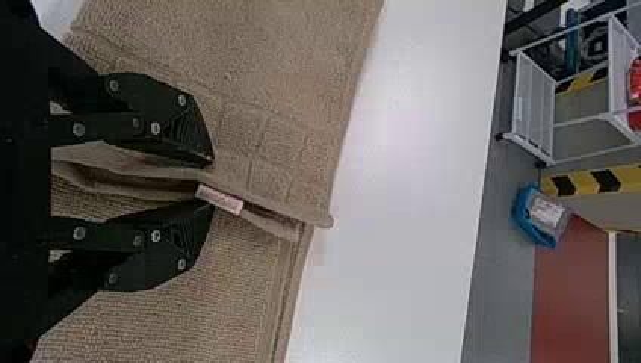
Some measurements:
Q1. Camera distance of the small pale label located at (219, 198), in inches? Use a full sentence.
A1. The camera sees the small pale label located at (219, 198) at a depth of 7.7 inches.

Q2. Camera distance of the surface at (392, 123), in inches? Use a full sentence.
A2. The camera sees the surface at (392, 123) at a depth of 12.1 inches.

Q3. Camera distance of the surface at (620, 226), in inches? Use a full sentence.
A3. The camera sees the surface at (620, 226) at a depth of 80.6 inches.

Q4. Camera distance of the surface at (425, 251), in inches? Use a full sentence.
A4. The camera sees the surface at (425, 251) at a depth of 11.7 inches.

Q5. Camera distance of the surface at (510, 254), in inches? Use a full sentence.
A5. The camera sees the surface at (510, 254) at a depth of 65.6 inches.

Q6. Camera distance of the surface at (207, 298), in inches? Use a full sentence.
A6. The camera sees the surface at (207, 298) at a depth of 8.0 inches.

